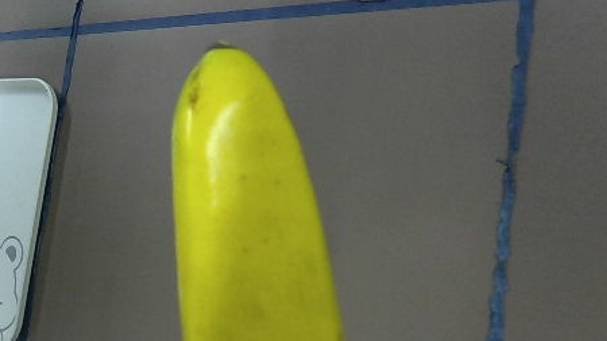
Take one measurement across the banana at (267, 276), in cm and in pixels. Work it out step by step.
Actual span ≈ 3.2 cm
Opposite edges: (180, 284), (330, 271)
Span in pixels = √((330 - 180)² + (284 - 271)²) = 151 px
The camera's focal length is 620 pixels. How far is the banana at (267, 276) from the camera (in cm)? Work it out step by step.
Distance = focal length · actual span / span in pixels = 620 · 3.2 / 151 = 13.1 cm
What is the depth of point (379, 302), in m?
0.411
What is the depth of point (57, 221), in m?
0.582
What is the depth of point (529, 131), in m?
0.378
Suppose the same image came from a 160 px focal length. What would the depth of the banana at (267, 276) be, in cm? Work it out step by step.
Distance = focal length · actual span / span in pixels = 160 · 3.2 / 151 = 3.4 cm
